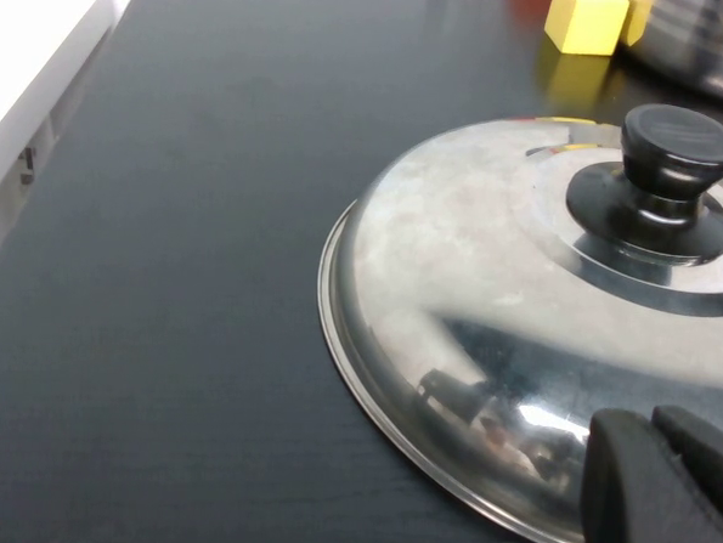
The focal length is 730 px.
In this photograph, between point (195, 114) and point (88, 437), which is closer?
point (88, 437)

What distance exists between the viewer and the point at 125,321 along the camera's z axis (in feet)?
0.793

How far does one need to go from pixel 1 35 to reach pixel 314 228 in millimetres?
347

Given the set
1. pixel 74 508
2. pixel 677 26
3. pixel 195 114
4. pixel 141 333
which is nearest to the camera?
pixel 74 508

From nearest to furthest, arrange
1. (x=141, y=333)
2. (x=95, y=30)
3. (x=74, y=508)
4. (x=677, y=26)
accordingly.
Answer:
(x=74, y=508) < (x=141, y=333) < (x=677, y=26) < (x=95, y=30)

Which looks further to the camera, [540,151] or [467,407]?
[540,151]

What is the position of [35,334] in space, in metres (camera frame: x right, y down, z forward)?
(-0.102, 0.020, 0.232)

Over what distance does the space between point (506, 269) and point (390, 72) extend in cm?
23.7

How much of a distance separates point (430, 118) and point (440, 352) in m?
0.208

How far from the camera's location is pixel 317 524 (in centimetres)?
19.3

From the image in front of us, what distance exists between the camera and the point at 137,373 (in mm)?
225

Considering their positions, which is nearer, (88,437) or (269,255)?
(88,437)

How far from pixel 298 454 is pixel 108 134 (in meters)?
0.195

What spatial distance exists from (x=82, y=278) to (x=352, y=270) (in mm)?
94

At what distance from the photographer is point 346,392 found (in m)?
0.230

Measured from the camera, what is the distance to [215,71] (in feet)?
1.312

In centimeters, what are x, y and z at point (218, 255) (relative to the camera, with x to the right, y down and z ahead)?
(-5.4, -0.6, 27.5)

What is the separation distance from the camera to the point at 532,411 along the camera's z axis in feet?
0.650

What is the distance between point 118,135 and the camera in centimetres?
33.4

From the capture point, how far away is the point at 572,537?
0.647ft

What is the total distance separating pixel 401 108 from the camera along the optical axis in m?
0.396

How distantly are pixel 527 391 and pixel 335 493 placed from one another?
0.059 m

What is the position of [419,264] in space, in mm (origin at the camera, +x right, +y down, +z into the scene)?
(19, -2, 235)
